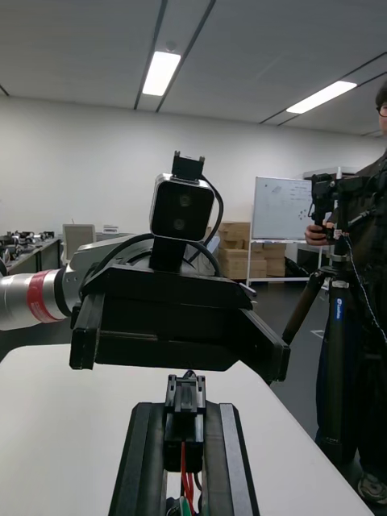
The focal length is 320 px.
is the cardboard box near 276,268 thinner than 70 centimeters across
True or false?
True.
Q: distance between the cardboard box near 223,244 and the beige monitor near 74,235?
Approx. 245 centimeters.
